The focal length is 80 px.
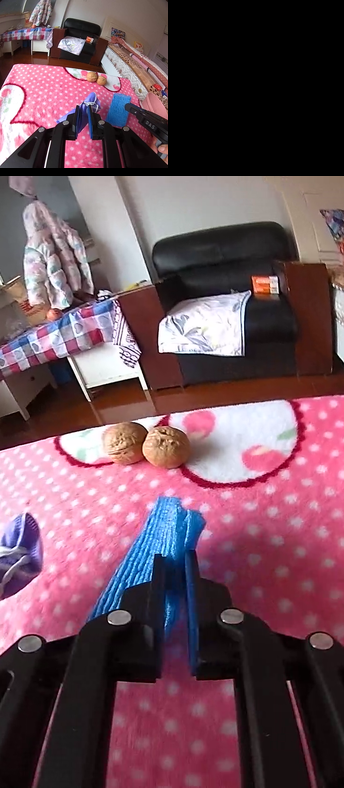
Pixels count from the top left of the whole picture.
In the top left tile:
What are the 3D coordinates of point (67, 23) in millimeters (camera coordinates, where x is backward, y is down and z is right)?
(-1324, -1313, -359)

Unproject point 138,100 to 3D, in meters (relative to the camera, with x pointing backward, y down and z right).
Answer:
(-0.278, 0.067, 0.232)

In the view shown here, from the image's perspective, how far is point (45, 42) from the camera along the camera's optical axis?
1.13 m

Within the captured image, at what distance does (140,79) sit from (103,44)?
89.8 cm

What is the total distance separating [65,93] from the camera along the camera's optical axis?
214 mm

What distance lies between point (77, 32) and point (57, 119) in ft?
5.61

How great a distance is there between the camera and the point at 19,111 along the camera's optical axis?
132 millimetres

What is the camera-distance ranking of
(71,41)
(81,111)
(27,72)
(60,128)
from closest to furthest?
(60,128)
(81,111)
(27,72)
(71,41)

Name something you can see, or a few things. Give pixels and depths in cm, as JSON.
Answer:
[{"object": "black armchair", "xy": [85, 50], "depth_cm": 124.2}, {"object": "pink polka-dot blanket", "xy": [39, 93], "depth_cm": 18.6}, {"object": "crumpled purple face mask", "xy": [91, 101], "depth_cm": 15.1}, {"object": "blue foam sheet", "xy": [118, 110], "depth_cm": 19.1}, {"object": "bed", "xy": [142, 67], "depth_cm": 78.7}]

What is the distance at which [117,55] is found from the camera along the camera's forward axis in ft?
3.23

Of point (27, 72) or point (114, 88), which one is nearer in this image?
point (27, 72)

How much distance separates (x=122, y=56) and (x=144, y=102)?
78.3 cm

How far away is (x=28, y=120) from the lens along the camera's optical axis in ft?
0.41

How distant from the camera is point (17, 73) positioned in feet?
0.65

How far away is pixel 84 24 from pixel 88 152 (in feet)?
6.33

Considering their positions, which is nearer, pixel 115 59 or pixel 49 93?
pixel 49 93

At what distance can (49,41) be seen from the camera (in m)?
1.08

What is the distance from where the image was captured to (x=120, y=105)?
0.20 meters
